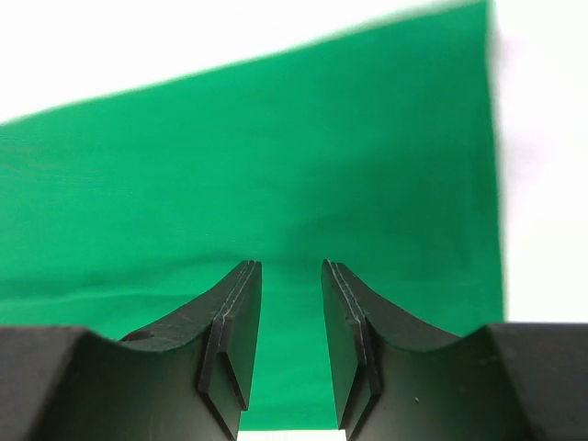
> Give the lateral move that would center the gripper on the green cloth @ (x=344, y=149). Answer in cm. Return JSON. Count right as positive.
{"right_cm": 2.8}
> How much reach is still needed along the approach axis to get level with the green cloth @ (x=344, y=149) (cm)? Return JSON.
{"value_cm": 5.4}
